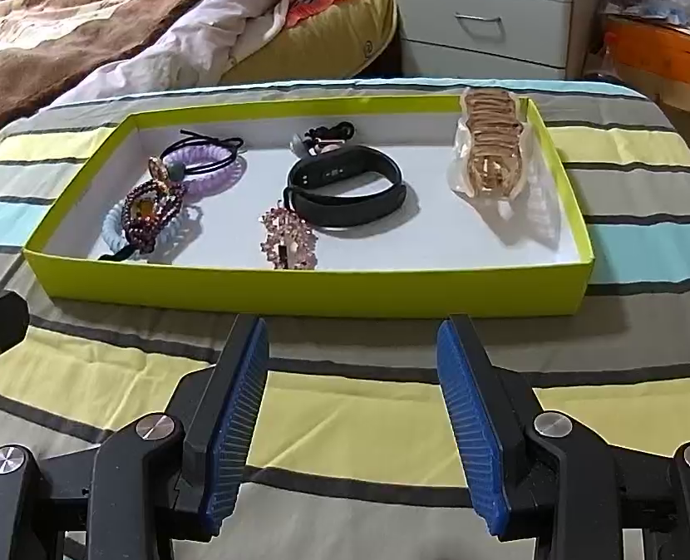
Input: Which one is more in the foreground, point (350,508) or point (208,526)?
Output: point (208,526)
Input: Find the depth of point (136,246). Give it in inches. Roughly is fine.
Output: 10 inches
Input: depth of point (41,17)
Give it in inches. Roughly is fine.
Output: 41 inches
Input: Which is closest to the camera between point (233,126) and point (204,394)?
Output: point (204,394)
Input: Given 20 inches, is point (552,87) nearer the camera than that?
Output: yes
